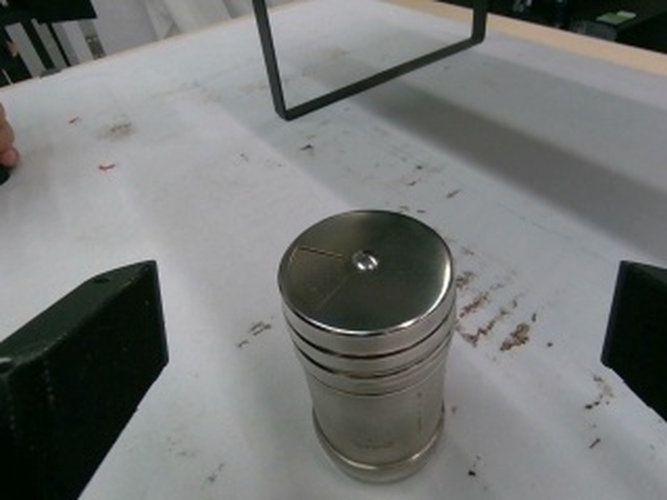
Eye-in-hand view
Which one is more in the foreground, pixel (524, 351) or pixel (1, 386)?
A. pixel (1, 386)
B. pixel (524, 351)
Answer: A. pixel (1, 386)
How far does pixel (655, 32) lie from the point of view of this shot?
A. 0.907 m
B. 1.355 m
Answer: B. 1.355 m
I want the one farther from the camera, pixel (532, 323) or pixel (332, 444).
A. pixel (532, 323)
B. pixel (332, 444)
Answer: A. pixel (532, 323)
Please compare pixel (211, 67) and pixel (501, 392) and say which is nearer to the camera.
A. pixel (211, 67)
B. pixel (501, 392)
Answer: B. pixel (501, 392)
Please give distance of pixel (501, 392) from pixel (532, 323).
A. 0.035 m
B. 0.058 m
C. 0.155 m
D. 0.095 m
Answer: A. 0.035 m
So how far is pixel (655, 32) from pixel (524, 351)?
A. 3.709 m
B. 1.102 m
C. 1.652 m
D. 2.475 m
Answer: C. 1.652 m
